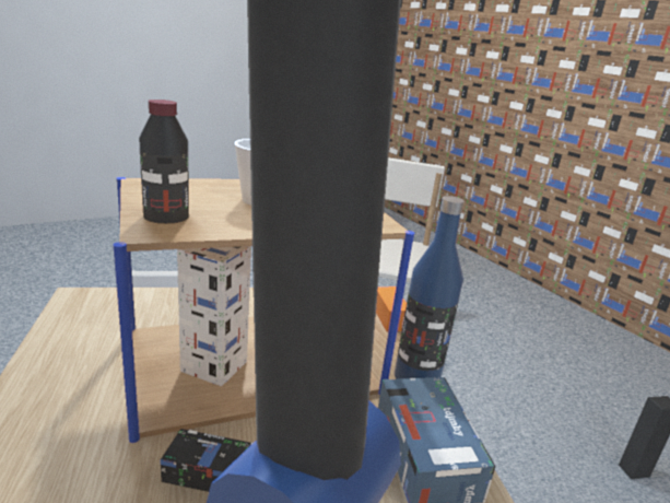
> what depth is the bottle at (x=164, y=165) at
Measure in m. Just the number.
0.563
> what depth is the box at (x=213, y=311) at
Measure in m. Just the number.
0.678
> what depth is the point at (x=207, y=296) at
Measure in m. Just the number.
0.674
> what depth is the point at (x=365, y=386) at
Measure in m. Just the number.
0.338
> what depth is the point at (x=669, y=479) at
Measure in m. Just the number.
1.760
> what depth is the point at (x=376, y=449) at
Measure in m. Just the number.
0.386
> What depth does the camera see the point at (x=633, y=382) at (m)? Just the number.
2.306
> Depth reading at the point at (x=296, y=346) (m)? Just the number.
0.302
